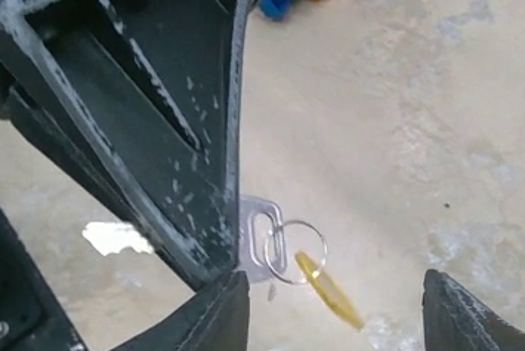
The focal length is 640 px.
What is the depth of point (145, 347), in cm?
9.7
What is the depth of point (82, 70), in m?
0.16
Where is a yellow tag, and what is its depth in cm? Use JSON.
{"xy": [336, 301], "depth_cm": 49.7}
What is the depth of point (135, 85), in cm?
17.1
